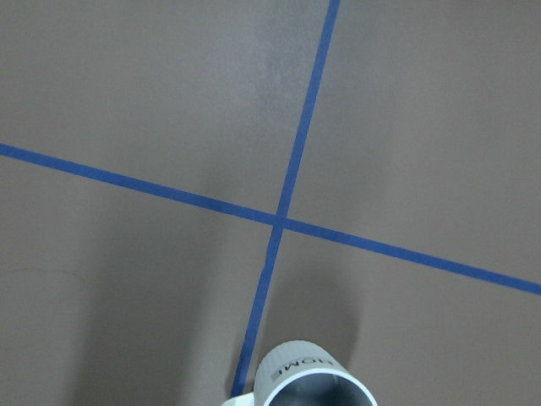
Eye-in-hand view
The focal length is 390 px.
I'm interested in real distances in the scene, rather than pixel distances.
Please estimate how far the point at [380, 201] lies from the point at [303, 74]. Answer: approx. 0.143 meters
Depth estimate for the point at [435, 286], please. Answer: approx. 0.365 meters
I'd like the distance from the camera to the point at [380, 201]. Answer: approx. 0.370 meters
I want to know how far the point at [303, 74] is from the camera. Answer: approx. 0.378 meters
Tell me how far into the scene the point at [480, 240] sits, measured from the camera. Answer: approx. 0.374 meters
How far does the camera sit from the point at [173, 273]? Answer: approx. 0.346 meters
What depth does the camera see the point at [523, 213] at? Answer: approx. 0.381 meters
